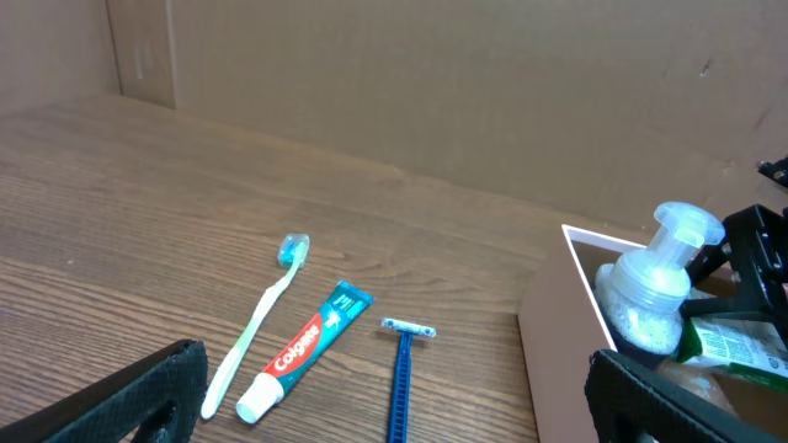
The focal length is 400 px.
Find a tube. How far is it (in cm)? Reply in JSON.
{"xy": [275, 382], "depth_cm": 24.7}
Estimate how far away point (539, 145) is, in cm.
57.1
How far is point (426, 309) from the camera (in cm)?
36.3
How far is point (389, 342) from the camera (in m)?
0.322
